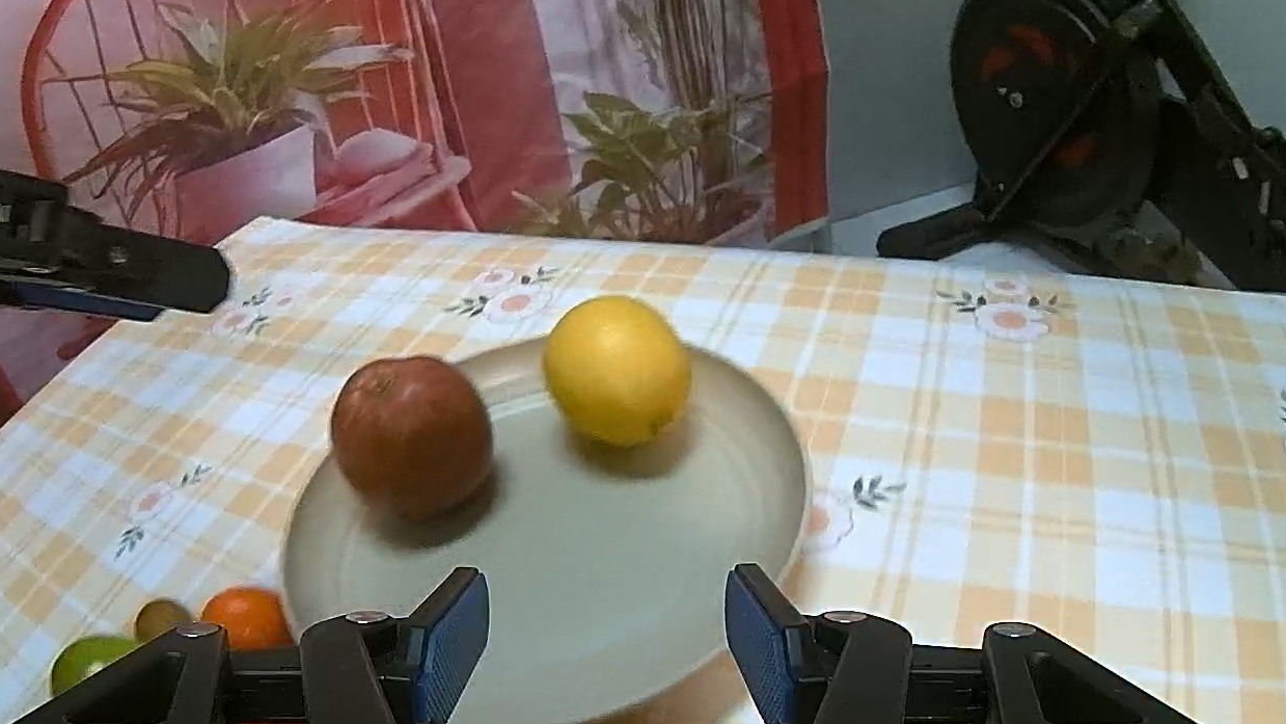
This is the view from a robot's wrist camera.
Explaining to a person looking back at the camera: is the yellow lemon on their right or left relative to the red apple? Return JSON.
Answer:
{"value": "left"}
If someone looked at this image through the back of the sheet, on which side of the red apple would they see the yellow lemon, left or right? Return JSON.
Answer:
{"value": "left"}
